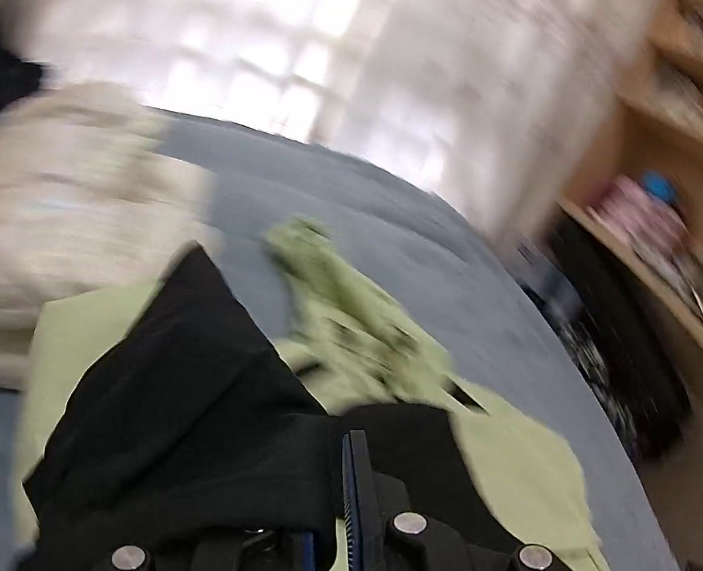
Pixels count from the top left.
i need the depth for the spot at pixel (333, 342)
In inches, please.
About 19.3 inches.

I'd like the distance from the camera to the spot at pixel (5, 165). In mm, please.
Looks like 273 millimetres.

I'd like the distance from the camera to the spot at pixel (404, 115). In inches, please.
It's about 50.1 inches away.

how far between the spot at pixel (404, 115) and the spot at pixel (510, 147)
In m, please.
It comes to 0.384 metres.

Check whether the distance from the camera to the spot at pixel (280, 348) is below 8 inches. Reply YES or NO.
NO.

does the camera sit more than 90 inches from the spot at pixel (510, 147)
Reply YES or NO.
NO.

